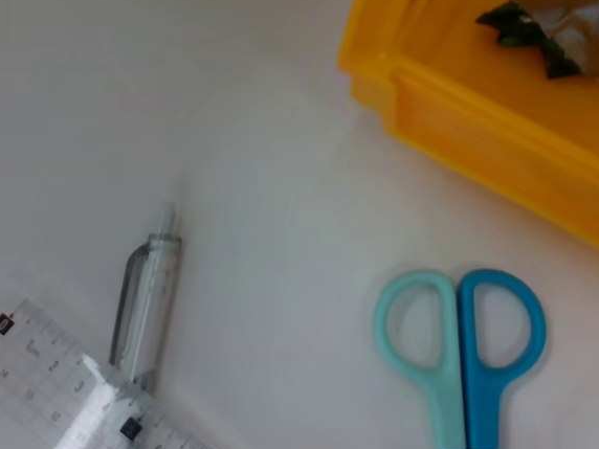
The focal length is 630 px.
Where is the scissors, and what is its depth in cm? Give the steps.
Position in the image: (463, 388)
Edges: (390, 365), (533, 365)
Size in the image = 533 − 390 = 143 px
Actual size ≈ 4.4 cm
Distance = focal length × actual size ÷ size in the image = 630 × 4.4 ÷ 143 = 19.4 cm
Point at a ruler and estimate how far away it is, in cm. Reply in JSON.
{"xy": [88, 413], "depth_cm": 19.7}
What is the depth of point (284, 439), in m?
0.20
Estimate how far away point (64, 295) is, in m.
0.21
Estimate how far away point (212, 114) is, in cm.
22.1
